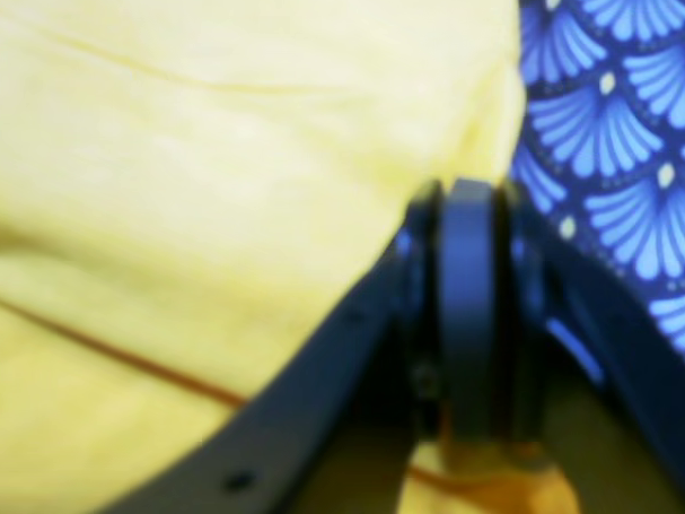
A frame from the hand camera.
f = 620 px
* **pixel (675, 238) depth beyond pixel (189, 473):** 6 cm.
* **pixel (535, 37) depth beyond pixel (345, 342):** 7 cm.
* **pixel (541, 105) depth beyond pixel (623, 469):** 8 cm.
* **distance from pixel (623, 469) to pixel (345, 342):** 4 cm.
